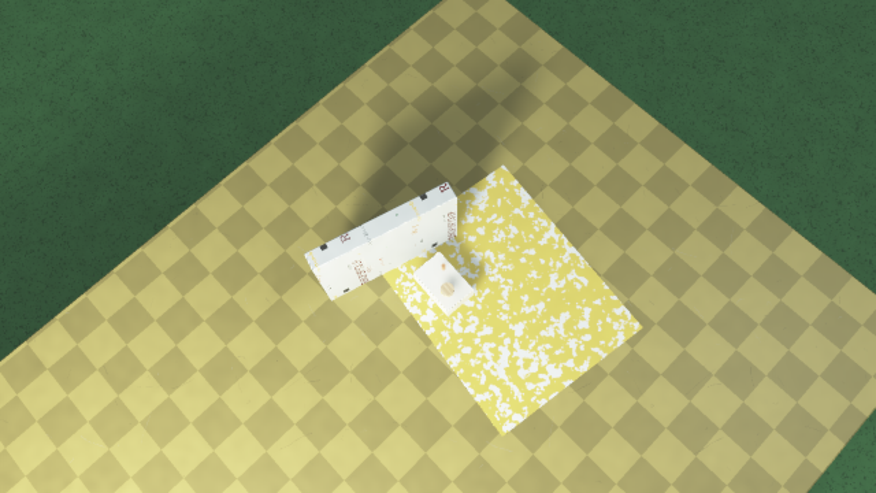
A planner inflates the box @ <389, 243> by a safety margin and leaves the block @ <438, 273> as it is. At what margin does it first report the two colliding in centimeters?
Roughly 1.5 cm
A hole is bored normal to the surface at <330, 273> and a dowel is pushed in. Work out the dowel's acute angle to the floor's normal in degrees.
Roughly 90°
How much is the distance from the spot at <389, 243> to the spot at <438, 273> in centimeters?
Roughly 8.5 cm
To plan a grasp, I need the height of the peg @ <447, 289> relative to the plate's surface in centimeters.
Roughly 0.7 cm
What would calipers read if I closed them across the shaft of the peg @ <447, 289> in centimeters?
Roughly 1.6 cm
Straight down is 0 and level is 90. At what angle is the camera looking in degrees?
Roughly 20°
